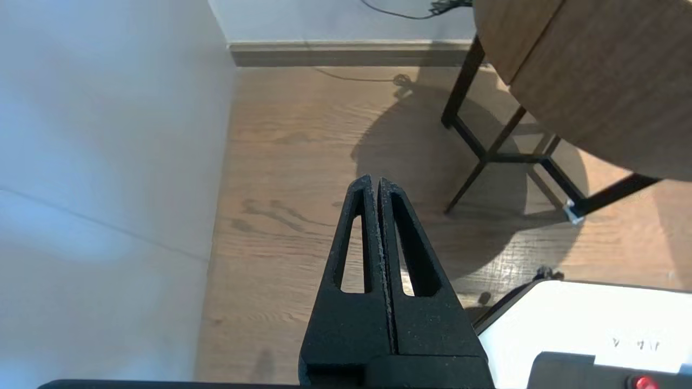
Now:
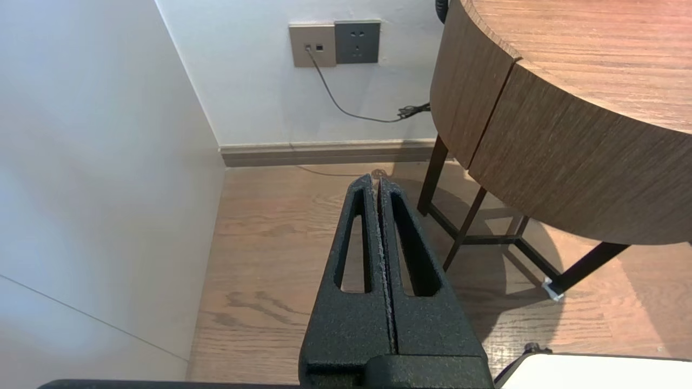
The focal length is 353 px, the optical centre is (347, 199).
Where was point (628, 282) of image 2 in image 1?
[655, 208]
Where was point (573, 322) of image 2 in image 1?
[588, 245]
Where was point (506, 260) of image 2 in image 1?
[529, 179]
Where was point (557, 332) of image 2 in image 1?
[569, 254]
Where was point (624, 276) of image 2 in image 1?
[651, 203]
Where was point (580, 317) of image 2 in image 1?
[596, 240]
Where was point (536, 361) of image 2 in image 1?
[545, 289]
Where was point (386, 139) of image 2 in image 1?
[413, 39]
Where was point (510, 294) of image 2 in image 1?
[528, 214]
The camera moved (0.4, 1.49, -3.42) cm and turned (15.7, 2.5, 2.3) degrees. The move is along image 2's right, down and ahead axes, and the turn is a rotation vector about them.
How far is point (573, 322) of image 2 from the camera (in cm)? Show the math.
Match in image 1: (588, 245)
Lens distortion: small
Corrected for the turn = (588, 245) rotated by (-15.7, -2.5, -2.3) degrees = (586, 336)
Shift in y = 336 - 322 = 14 px
Pixels from centre = 336 - 199 = 137 px
Depth = (focal length * move down - pixels from centre * move ahead) / shift = (353 * 1.49 - 137 * (-3.42)) / 14 = (525.97 - (-468.54)) / 14 = 994.51 / 14 = 71.0 cm
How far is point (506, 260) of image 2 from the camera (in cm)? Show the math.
Match in image 1: (529, 179)
Lens distortion: small
Corrected for the turn = (529, 179) rotated by (-15.7, -2.5, -2.3) degrees = (514, 269)
Shift in y = 269 - 260 = 9 px, too small to triangulate
Depth by eye ~ 81.3 cm
